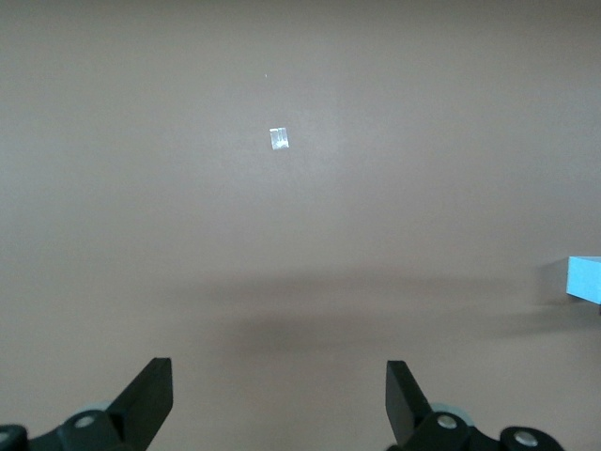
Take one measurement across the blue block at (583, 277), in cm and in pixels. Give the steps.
True size ≈ 6.3 cm
Endpoints: (583, 256), (583, 298)
Size in the image = 298 - 256 = 42 px
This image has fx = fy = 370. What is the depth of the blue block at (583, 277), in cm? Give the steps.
Depth = focal length × true size / size in the image = 370 × 6.3 / 42 = 55.5 cm
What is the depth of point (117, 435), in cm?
10.2
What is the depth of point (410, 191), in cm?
55.5
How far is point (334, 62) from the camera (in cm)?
53.3
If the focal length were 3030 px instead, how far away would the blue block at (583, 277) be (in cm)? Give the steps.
Depth = focal length × true size / size in the image = 3030 × 6.3 / 42 = 454.5 cm
